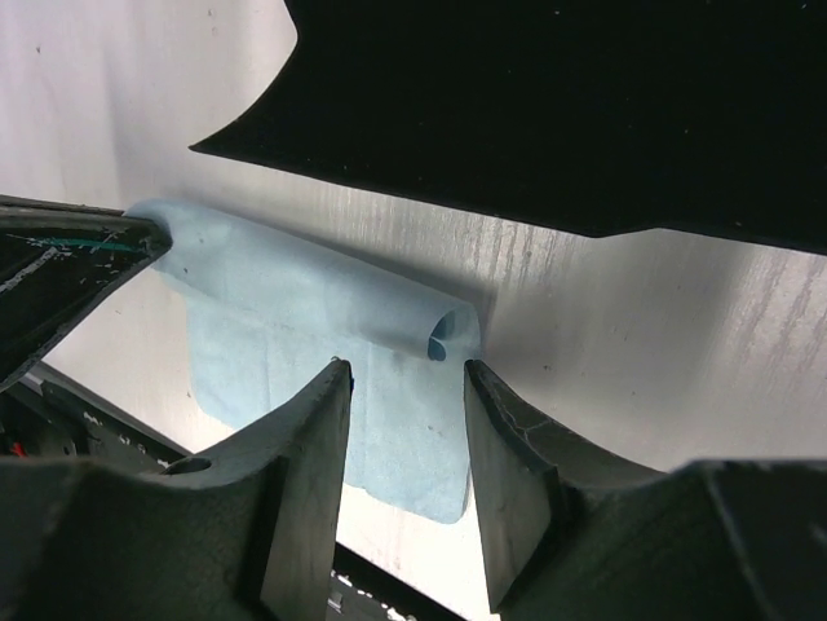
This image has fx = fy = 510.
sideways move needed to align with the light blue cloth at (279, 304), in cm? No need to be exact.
Left 4 centimetres.

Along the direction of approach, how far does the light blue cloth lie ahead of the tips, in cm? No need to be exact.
Approx. 3 centimetres.

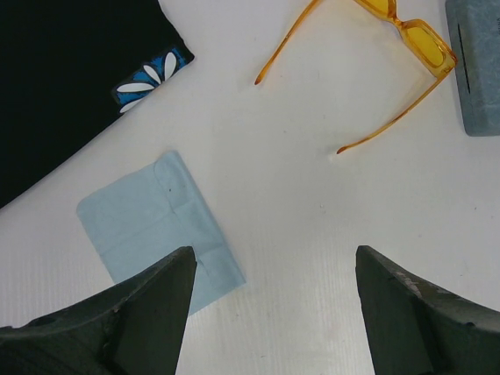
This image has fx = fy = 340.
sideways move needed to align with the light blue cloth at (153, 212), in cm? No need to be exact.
Left 11 centimetres.

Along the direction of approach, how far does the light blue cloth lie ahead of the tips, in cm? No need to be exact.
Approx. 12 centimetres.

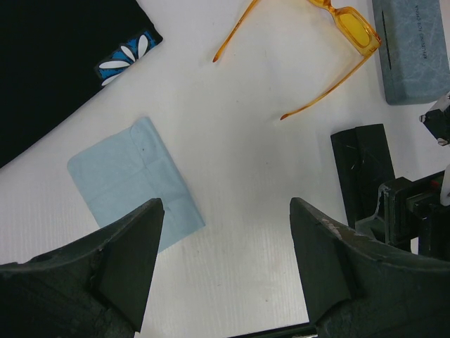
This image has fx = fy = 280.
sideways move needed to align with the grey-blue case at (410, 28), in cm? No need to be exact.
Right 22 centimetres.

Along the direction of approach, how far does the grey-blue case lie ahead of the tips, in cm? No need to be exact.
Approx. 26 centimetres.

